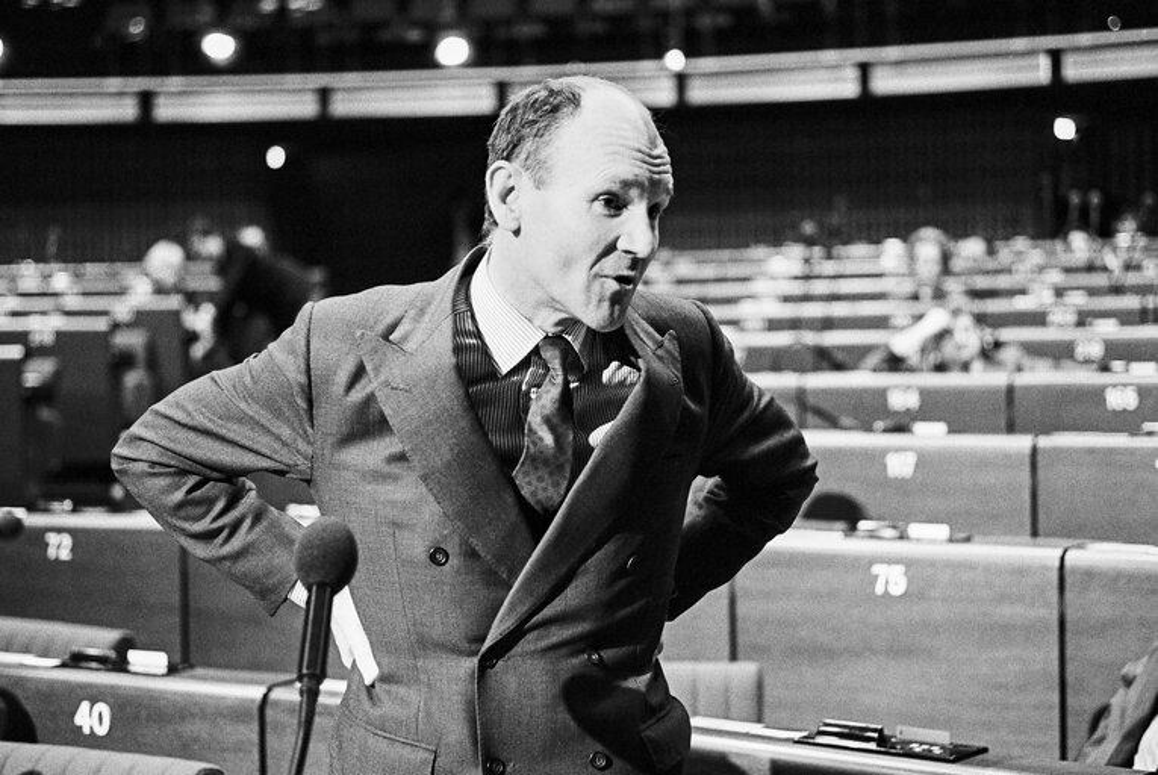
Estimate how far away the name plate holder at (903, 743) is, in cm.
200.6
